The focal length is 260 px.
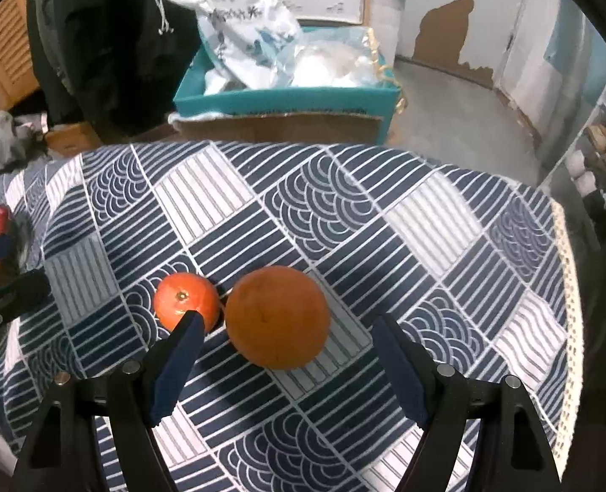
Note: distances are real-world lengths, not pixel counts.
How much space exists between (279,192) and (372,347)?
14.0cm

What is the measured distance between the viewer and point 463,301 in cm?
18.0

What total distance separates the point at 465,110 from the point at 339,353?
1.264 metres

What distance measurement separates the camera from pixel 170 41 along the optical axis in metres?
0.335

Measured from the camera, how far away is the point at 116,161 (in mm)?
221

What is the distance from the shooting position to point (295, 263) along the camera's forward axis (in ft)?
0.641

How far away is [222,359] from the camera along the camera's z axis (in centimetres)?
16.6

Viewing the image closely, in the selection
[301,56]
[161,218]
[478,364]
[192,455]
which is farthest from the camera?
[301,56]

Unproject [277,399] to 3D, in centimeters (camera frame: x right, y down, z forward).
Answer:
(-1.6, 10.5, 15.5)

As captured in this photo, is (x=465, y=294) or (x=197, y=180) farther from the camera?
(x=197, y=180)

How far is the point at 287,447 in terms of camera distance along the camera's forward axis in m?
0.138

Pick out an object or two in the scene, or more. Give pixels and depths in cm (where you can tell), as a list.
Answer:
- large orange [278,317]: 13.1 cm
- smaller tangerine [185,304]
- patterned tablecloth [382,194]: 20.7 cm

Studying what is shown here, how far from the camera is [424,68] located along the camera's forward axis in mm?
1087

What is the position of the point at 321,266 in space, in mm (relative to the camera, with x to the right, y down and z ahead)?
(14, 15, 194)

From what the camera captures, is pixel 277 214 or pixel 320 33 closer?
pixel 277 214

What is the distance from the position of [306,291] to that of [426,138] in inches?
35.37

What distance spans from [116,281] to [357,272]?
202 millimetres

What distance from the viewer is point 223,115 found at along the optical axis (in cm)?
34.3
